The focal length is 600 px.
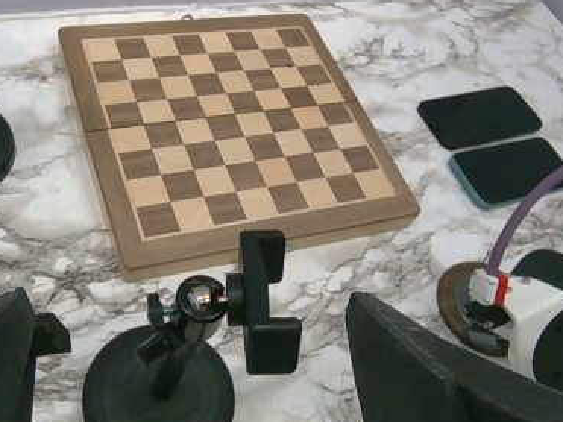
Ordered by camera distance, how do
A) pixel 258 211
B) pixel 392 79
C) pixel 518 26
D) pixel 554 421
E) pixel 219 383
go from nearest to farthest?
1. pixel 554 421
2. pixel 219 383
3. pixel 258 211
4. pixel 392 79
5. pixel 518 26

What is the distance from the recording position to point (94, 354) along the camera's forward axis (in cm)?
43.7

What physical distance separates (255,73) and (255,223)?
18.9 cm

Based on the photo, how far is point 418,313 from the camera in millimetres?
546

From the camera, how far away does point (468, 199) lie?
0.647m

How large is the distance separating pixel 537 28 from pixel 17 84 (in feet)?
2.320

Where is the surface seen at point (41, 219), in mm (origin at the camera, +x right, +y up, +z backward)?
(-205, -7, -488)

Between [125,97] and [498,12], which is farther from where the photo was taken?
[498,12]

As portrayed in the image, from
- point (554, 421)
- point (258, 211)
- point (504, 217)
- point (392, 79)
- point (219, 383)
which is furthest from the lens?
point (392, 79)

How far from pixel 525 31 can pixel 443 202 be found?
1.238 ft

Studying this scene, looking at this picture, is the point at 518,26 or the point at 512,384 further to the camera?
the point at 518,26

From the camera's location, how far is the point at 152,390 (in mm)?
411

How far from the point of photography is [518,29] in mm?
868

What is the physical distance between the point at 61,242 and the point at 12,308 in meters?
0.372

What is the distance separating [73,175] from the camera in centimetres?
52.1

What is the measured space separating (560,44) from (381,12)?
10.48 inches

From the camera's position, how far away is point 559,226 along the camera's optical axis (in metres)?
0.662

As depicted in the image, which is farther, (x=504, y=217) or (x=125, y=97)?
(x=504, y=217)

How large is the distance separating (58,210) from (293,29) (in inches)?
13.69

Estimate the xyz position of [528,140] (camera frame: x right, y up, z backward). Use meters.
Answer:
(0.281, 0.080, -0.719)

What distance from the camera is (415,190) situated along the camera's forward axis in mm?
633

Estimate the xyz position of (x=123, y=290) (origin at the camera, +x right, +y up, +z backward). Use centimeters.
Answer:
(-12.9, -6.5, -47.3)

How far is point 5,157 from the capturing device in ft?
1.634
